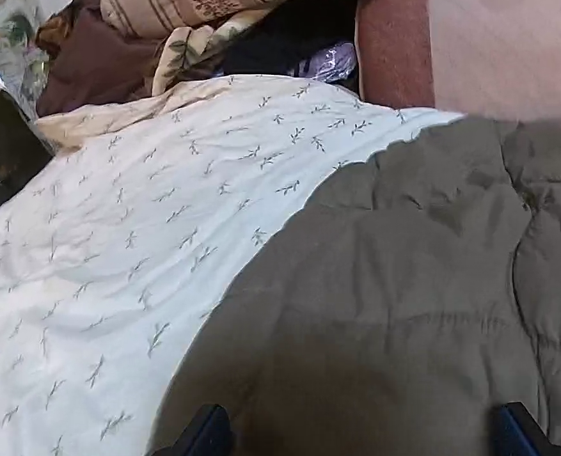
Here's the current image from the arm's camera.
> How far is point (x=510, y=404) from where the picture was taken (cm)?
8.4 centimeters
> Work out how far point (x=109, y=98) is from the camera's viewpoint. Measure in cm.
57.6 centimeters
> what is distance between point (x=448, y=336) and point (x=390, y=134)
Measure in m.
0.327 meters
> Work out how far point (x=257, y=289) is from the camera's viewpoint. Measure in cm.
16.5 centimeters
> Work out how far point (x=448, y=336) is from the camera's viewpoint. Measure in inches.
4.4 inches
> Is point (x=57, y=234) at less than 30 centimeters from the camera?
No
